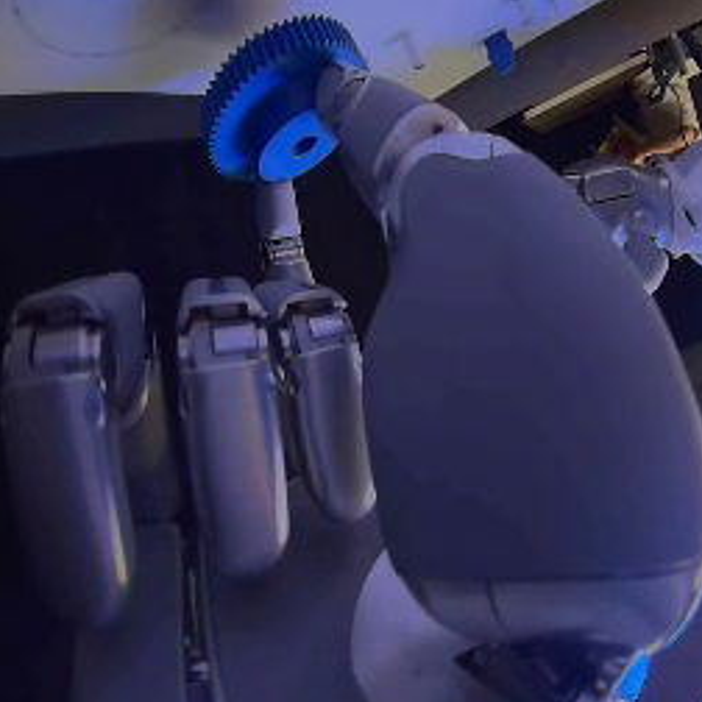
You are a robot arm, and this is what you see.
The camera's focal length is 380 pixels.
[INFO] the spot at pixel 438,62 or the spot at pixel 357,4 farther away: spot at pixel 438,62
[INFO] deeper of the spot at pixel 371,51 and the spot at pixel 149,20: spot at pixel 371,51
[INFO] lens-to-spot at pixel 76,104 distance (cm): 13.2
[INFO] front-most of the spot at pixel 129,15, the spot at pixel 419,1: spot at pixel 129,15
